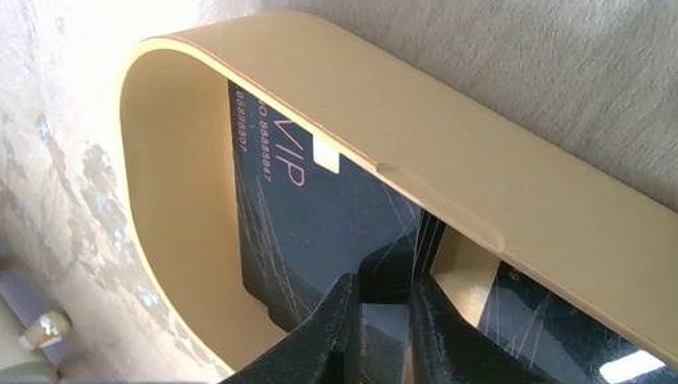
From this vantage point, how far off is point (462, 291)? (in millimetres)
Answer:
about 151 millimetres
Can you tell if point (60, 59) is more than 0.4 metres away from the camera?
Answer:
no
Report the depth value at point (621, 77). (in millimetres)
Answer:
about 107 millimetres
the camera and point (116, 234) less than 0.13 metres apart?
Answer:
no
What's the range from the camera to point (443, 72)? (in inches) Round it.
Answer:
about 5 inches
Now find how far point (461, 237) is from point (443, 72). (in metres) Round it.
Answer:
about 0.04 metres
